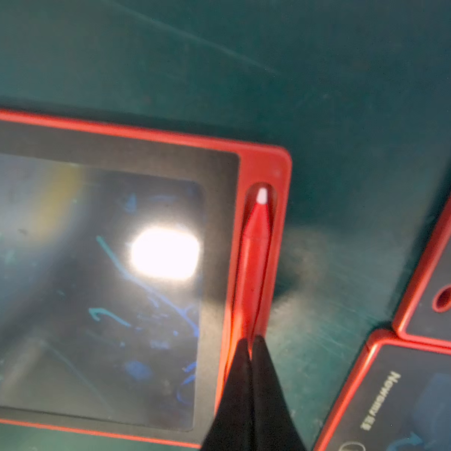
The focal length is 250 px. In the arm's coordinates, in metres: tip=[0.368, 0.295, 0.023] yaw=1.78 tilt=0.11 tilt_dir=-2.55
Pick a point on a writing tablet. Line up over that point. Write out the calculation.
Writing tablet: pixel (63, 229)
Where the gripper would land: (258, 338)
Gap right in the picture ≈ -0.066 m
Gap up in the picture ≈ 0.046 m
Picture right, in the arm's axes = (cos(yaw), sin(yaw)) = (cos(1.78), sin(1.78)) = (-0.208, 0.978)
Picture up, in the arm's axes = (-sin(yaw), cos(yaw)) = (-0.978, -0.208)
Move = gap right × picture right + gap up × picture up = -0.066 × (-0.208, 0.978) + 0.046 × (-0.978, -0.208) = (-0.031, -0.074) m
Goal = tip + move = (0.368, 0.295) + (-0.031, -0.074) = (0.337, 0.221) m
Length of the move = √((-0.031)² + (-0.074)²) = 0.080 m
Lined up to begin with (within 0.02 m)? 0.080 ≥ 0.02, so no
